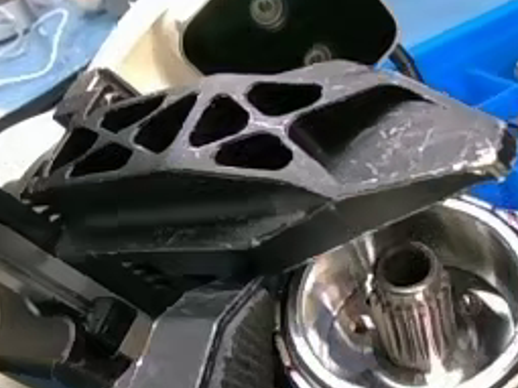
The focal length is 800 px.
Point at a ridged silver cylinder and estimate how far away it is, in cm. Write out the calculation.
Pixel: (415, 328)
Endpoints: (404, 242), (420, 369)
Span in the image = √((420 - 404)² + (369 - 242)²) = 128 px
Real span ≈ 1.7 cm
Depth = focal length × real span / span in the image = 800 × 1.7 / 128 = 10.6 cm
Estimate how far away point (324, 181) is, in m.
0.088
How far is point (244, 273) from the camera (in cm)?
10.2
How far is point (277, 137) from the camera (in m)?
0.094
